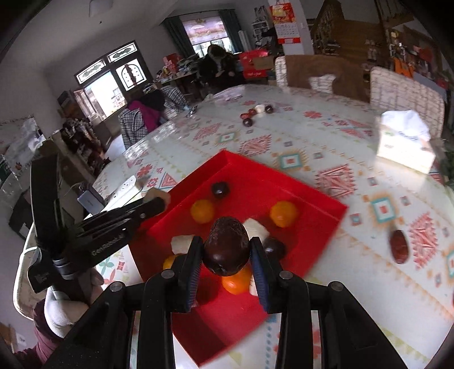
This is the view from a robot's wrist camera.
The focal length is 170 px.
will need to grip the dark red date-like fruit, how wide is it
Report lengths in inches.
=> 1.2 inches, roughly.
